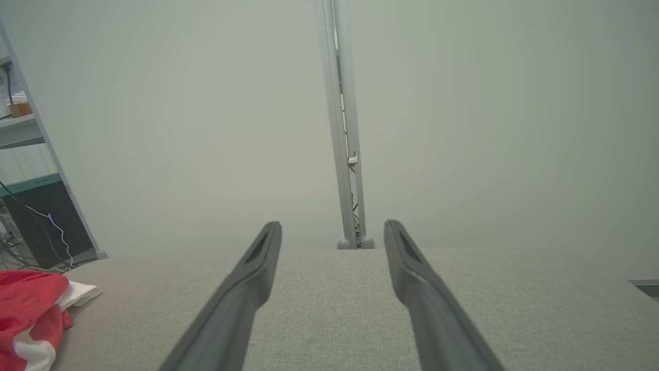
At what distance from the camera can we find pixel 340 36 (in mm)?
606

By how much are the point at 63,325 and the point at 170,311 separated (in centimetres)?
14.4

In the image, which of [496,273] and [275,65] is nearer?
[496,273]

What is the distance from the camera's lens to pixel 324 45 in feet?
2.022

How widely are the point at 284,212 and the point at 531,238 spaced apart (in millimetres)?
697

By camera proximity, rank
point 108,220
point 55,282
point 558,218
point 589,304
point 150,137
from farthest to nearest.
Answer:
1. point 108,220
2. point 150,137
3. point 558,218
4. point 55,282
5. point 589,304

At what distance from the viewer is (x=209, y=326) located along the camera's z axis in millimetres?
63

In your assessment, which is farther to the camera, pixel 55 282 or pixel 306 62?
pixel 306 62

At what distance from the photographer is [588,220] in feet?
2.089

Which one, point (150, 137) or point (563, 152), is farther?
point (150, 137)

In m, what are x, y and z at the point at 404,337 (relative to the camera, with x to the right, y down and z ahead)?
(0.081, 0.163, 0.269)

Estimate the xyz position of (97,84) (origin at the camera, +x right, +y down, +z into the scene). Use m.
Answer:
(-0.672, -0.293, 0.710)

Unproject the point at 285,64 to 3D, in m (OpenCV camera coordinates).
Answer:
(-0.110, -0.306, 0.640)

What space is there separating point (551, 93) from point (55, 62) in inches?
52.51

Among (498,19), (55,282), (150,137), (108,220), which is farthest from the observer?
(108,220)

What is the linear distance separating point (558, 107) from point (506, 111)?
11.3cm

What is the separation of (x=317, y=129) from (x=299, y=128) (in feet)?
0.163

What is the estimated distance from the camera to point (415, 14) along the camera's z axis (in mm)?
565

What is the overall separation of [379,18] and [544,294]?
1.998ft

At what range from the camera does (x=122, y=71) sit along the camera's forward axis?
2.265ft

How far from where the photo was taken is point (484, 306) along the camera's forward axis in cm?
29.9

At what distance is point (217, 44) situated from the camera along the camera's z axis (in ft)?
2.108

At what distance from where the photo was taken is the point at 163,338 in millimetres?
301
